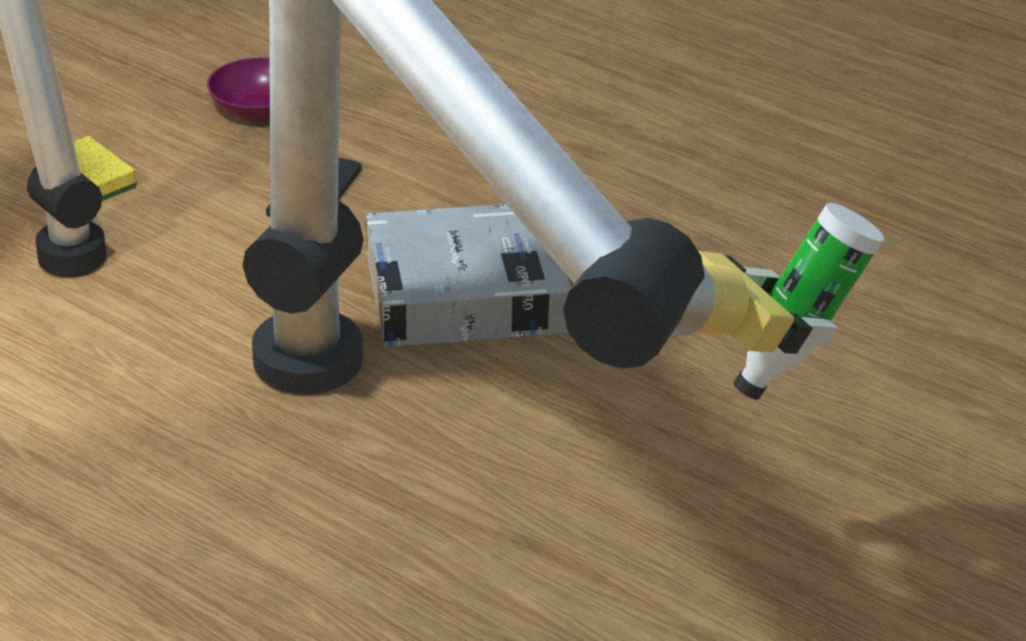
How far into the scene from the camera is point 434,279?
2396 millimetres

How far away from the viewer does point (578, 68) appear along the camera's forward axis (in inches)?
114.39

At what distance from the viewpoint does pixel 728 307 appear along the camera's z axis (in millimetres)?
1902

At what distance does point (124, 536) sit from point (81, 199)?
0.479 meters

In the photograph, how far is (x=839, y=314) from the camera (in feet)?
8.067

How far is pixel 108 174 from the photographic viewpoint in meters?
2.612

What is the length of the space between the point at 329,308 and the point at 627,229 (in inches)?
21.11

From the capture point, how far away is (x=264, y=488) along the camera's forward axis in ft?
7.182

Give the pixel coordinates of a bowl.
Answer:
[243, 88]

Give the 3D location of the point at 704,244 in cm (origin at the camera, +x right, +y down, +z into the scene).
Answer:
(22.8, -9.1, 256.8)

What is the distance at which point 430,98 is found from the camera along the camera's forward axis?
192.2cm

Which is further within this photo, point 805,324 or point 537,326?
point 537,326

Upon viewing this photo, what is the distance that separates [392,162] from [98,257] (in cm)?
41.2

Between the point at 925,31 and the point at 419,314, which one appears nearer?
the point at 419,314

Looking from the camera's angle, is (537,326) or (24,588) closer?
(24,588)

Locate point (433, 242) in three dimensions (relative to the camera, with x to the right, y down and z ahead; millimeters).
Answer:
(-91, -89, 2455)

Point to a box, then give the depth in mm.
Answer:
[462, 276], 2401 mm

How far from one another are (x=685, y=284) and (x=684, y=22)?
1254 mm

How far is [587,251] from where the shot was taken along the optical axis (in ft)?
6.016
